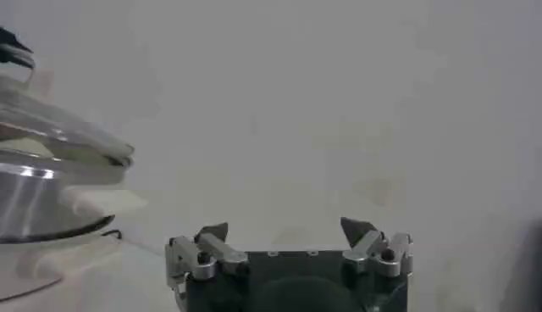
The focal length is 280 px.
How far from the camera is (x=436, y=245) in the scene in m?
0.61

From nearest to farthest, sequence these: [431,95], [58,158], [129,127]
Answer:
1. [58,158]
2. [431,95]
3. [129,127]

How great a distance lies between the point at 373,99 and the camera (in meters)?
0.59

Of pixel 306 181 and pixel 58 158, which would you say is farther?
pixel 306 181

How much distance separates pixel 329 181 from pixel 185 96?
37.6 cm

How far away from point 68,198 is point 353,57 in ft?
1.78

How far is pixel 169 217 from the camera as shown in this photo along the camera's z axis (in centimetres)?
63.2

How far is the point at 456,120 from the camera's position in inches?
22.69

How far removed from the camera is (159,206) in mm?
633

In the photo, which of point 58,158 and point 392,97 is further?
point 392,97

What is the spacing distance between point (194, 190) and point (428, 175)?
51.3cm

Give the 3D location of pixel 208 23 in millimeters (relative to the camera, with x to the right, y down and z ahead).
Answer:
(-146, -306, 620)

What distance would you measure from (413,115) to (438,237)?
271 mm

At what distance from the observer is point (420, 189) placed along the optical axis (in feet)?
1.97

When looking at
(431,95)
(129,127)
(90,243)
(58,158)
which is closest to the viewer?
(58,158)

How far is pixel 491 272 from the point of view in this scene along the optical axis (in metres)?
0.60

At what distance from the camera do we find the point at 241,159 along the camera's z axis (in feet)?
2.05

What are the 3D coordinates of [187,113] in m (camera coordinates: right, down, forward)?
(-0.198, -0.110, 0.640)

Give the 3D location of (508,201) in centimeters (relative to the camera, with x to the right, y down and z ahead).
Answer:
(49.3, 8.4, 58.4)

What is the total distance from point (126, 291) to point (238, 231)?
24.2cm

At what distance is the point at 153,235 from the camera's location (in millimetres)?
631

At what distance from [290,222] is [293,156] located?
0.481 feet
